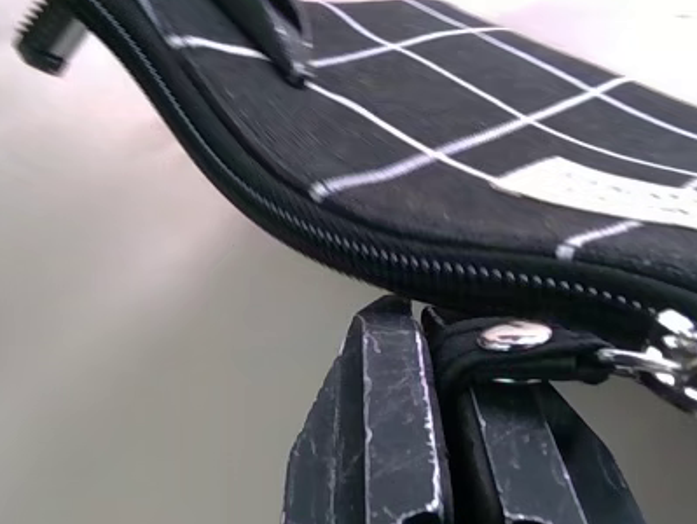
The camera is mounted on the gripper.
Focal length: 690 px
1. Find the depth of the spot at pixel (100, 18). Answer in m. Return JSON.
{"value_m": 0.117}
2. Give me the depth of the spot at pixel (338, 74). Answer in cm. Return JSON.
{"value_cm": 13.5}
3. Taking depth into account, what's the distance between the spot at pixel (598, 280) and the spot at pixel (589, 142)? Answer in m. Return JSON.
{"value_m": 0.069}
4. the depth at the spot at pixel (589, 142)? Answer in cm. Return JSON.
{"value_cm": 13.4}
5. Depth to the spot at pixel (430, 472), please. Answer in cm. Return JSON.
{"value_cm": 6.1}
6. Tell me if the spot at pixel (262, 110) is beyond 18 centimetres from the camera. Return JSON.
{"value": false}
